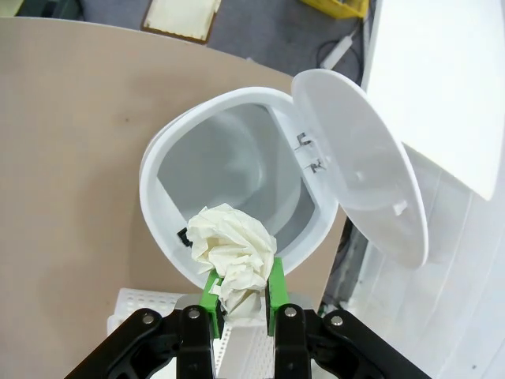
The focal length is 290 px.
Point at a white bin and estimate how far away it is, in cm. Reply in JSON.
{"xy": [265, 151], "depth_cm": 28.9}
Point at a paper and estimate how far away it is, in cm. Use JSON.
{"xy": [232, 244], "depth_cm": 12.5}
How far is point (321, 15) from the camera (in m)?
1.255
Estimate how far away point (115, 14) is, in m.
0.908
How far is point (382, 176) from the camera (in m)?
0.111
